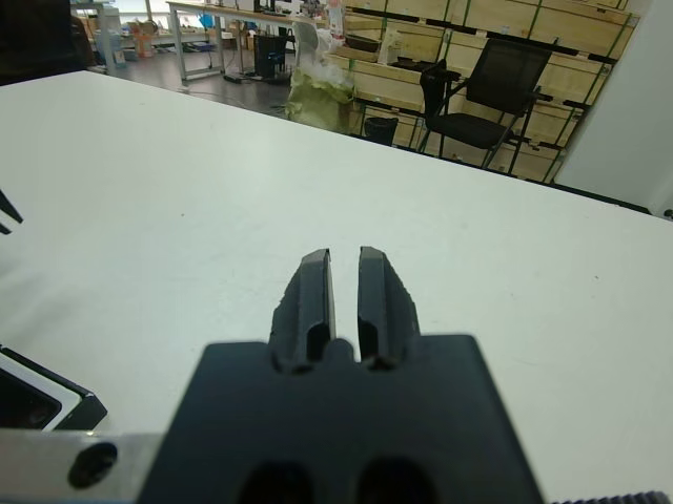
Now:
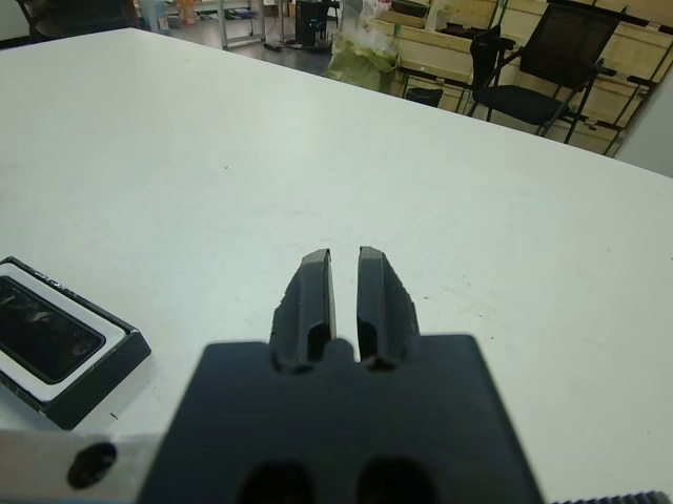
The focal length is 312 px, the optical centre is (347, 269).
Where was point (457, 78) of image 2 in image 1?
[411, 107]
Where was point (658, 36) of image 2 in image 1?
[588, 63]
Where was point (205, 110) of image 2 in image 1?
[162, 155]
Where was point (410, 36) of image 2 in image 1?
[364, 69]
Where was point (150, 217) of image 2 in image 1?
[106, 271]
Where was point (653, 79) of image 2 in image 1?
[586, 102]
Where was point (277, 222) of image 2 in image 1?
[235, 267]
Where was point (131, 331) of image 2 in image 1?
[87, 395]
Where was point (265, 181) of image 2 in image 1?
[223, 225]
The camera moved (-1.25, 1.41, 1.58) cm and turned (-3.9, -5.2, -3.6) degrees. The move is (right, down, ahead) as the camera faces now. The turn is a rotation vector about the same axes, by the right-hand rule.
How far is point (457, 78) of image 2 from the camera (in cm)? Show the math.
In image 1: (411, 107)
Lens distortion: small
Without the rotation = (411, 107) rotated by (3.9, 5.2, 3.6) degrees = (456, 80)
Shift in y = 80 - 78 = 2 px, too small to triangulate
Depth ≈ 236.8 cm
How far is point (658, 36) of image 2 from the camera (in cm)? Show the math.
In image 1: (588, 63)
Lens distortion: too large to triangulate
Depth ≈ 171.7 cm
